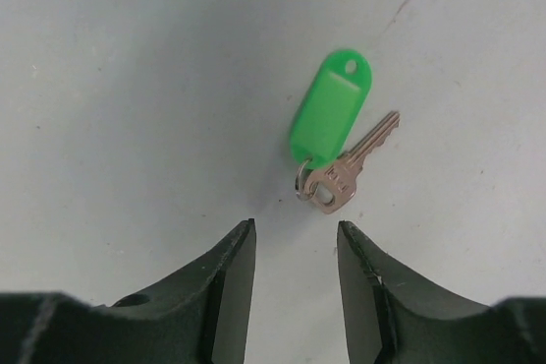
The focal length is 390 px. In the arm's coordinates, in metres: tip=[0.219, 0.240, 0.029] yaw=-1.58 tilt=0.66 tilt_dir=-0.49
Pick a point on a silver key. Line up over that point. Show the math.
Silver key: at (337, 177)
Where the gripper would land: (282, 213)
Offset right in the image ≈ 0.025 m
Offset up in the image ≈ 0.013 m
Image right, in the arm's axes = (cos(yaw), sin(yaw)) = (cos(-1.58), sin(-1.58)) = (-0.009, -1.000)
Image up, in the arm's axes = (-sin(yaw), cos(yaw)) = (1.000, -0.009)
Move = offset right × image right + offset up × image up = 0.025 × (-0.009, -1.000) + 0.013 × (1.000, -0.009) = (0.013, -0.025) m
Goal = tip + move = (0.219, 0.240) + (0.013, -0.025) = (0.232, 0.215) m
Length of the move = √(0.013² + (-0.025)²) = 0.028 m
Lined up before moving (within 0.02 m)? 0.028 ≥ 0.02, so no
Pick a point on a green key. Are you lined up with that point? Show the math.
Green key: at (339, 90)
Where the gripper would land: (282, 213)
Offset right in the image ≈ 0.023 m
Offset up in the image ≈ 0.051 m
Image right, in the arm's axes = (cos(yaw), sin(yaw)) = (cos(-1.58), sin(-1.58)) = (-0.009, -1.000)
Image up, in the arm's axes = (-sin(yaw), cos(yaw)) = (1.000, -0.009)
Move = offset right × image right + offset up × image up = 0.023 × (-0.009, -1.000) + 0.051 × (1.000, -0.009) = (0.051, -0.023) m
Goal = tip + move = (0.219, 0.240) + (0.051, -0.023) = (0.270, 0.217) m
Length of the move = √(0.051² + (-0.023)²) = 0.056 m
Lined up (within 0.02 m)? 0.056 ≥ 0.02, so no
